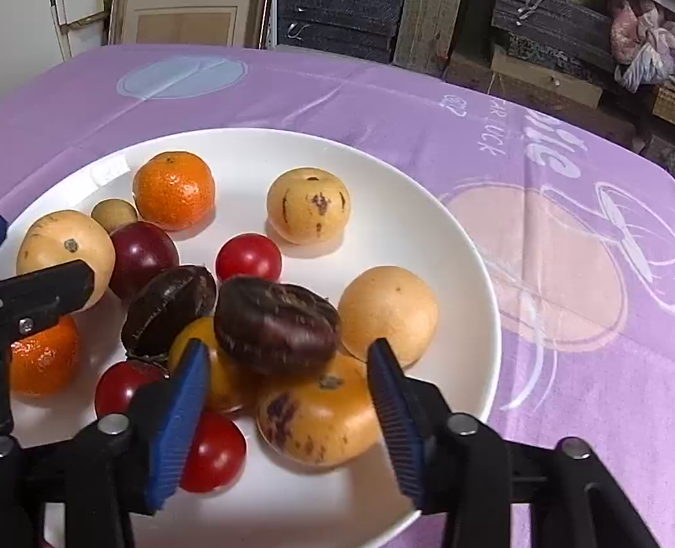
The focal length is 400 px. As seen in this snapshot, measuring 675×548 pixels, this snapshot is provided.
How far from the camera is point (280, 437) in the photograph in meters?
0.120

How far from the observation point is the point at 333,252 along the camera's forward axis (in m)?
0.219

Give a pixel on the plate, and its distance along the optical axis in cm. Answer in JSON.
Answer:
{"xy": [423, 220], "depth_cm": 21.4}

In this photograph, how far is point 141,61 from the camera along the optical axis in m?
0.451

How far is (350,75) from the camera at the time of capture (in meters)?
0.434

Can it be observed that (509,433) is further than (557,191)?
No

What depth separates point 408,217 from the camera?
21.9 centimetres

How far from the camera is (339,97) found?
0.385m

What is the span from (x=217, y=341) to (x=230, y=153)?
16.3 cm

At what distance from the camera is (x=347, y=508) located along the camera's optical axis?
0.398ft

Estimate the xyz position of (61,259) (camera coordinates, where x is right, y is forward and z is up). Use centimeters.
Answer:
(-10.4, 12.4, 0.4)

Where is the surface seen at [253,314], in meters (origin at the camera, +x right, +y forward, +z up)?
(-0.025, 0.115, -0.012)

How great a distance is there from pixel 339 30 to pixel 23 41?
1.068 m

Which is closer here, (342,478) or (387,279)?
(342,478)

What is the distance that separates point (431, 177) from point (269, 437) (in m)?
0.238

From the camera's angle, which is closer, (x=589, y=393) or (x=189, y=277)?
(x=189, y=277)

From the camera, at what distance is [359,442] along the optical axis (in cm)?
12.4

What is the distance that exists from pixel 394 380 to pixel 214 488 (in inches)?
3.01
